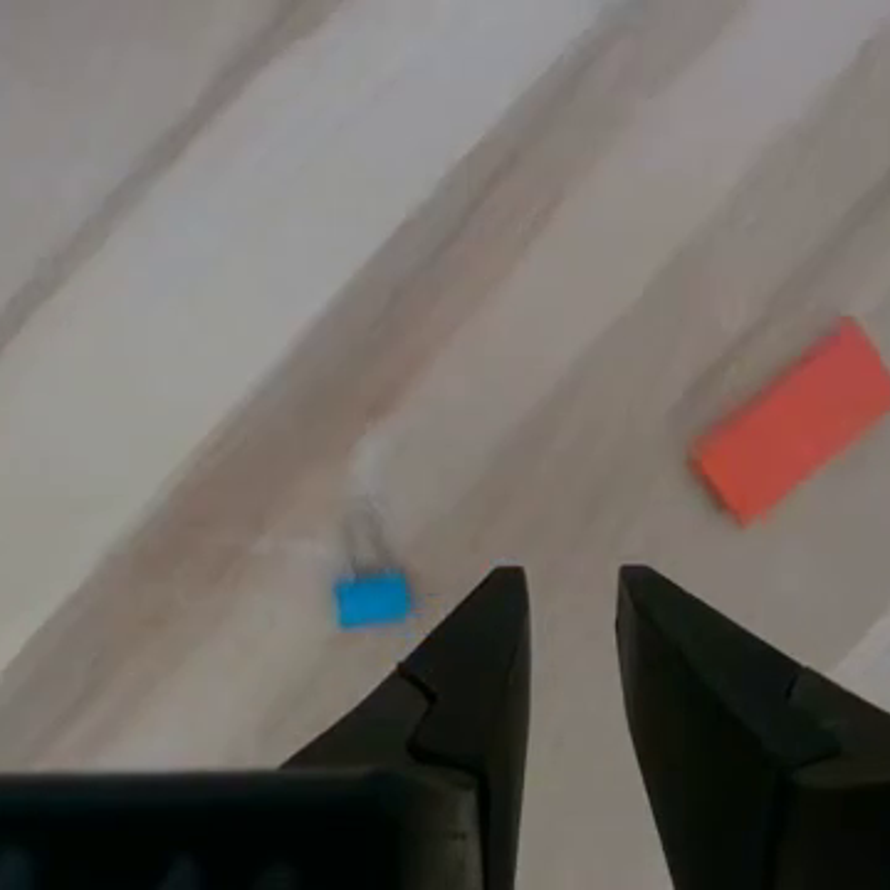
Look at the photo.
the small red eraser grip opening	2.0cm
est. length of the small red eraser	4.8cm
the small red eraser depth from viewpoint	17.2cm
